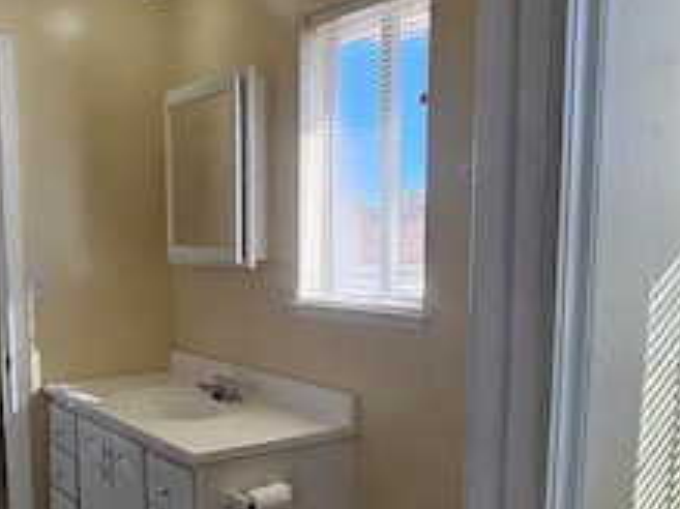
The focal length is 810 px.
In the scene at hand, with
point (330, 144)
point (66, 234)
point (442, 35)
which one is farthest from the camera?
point (66, 234)

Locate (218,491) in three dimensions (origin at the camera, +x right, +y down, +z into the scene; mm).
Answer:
(-330, 647, 2146)

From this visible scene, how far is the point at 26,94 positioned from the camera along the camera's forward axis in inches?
118

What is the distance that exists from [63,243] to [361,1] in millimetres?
1480

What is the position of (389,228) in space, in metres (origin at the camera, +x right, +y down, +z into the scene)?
(0.14, -0.07, 2.36)

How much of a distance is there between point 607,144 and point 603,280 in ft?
0.56

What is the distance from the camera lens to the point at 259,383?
2808mm

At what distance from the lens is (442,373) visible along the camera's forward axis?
6.98ft

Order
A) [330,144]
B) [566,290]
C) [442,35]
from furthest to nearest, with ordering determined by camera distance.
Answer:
[330,144] → [442,35] → [566,290]

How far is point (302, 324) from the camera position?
2.64 meters

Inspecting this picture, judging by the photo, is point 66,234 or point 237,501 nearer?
point 237,501

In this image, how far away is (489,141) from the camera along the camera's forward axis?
1064 millimetres

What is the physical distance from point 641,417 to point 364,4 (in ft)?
5.20

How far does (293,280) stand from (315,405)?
415 mm

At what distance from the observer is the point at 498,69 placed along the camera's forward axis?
1.05 m

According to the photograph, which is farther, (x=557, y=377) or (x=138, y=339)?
(x=138, y=339)

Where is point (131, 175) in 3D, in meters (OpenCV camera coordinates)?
(-0.83, -0.31, 3.25)

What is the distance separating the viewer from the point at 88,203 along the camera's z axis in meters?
3.16

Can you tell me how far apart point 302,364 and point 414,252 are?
1.96 feet

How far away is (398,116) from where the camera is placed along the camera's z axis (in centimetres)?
234

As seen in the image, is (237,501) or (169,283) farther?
(169,283)

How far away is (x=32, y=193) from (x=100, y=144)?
13.2 inches

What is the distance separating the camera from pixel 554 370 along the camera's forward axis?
1007 mm
